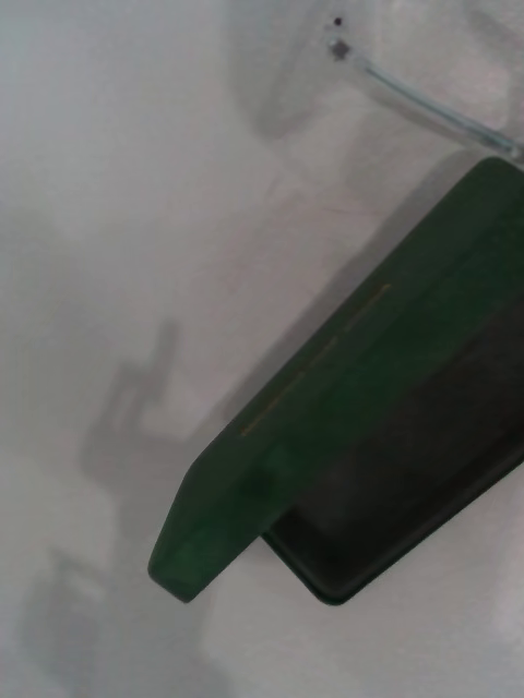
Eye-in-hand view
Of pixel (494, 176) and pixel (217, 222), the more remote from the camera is pixel (217, 222).
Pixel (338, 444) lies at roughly 18.5 centimeters from the camera.
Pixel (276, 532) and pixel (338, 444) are 10.5 centimeters apart.
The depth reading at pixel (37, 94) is 28.2 centimeters.
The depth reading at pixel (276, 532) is 27.6 centimeters.
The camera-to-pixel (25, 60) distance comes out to 28.1 centimeters.
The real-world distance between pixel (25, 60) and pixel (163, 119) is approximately 7.1 centimeters.
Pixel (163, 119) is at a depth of 26.2 centimeters.
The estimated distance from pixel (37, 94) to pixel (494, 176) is 19.6 centimeters.
